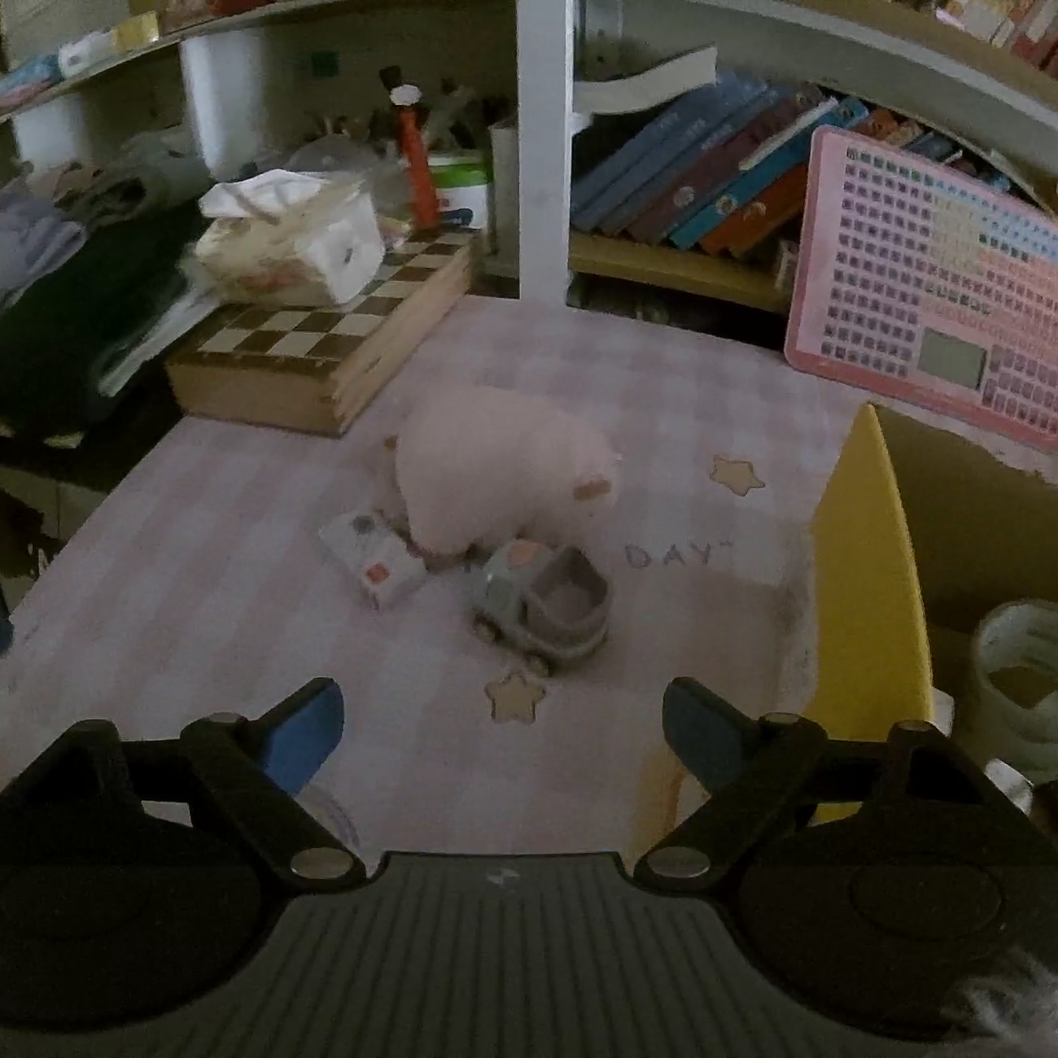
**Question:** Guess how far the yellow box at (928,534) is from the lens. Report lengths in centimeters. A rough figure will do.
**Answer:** 23 cm from the camera.

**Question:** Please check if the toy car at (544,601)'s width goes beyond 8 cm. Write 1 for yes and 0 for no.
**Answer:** 0

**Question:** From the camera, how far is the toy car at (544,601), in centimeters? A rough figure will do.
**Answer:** About 25 cm.

